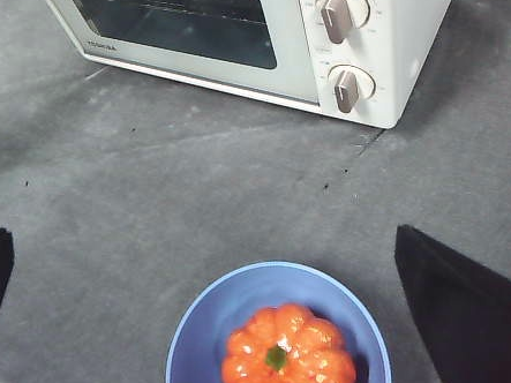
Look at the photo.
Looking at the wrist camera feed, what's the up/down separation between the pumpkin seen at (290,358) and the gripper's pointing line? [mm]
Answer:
175 millimeters down.
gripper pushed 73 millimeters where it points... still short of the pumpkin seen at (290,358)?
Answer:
Yes.
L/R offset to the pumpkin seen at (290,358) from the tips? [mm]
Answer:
51 millimeters right.
